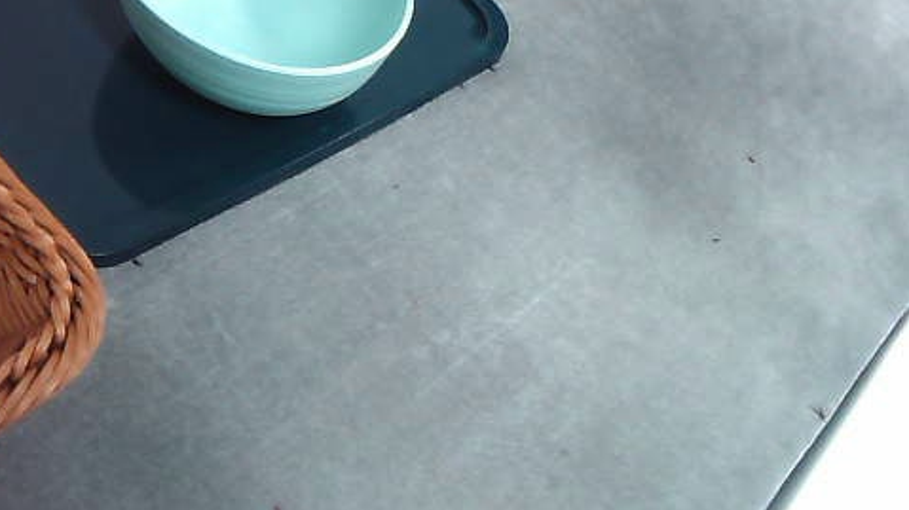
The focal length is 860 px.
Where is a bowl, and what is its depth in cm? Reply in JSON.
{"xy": [259, 10], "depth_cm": 40.1}
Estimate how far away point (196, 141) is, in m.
0.361
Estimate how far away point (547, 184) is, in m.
0.434
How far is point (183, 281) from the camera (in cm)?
33.5
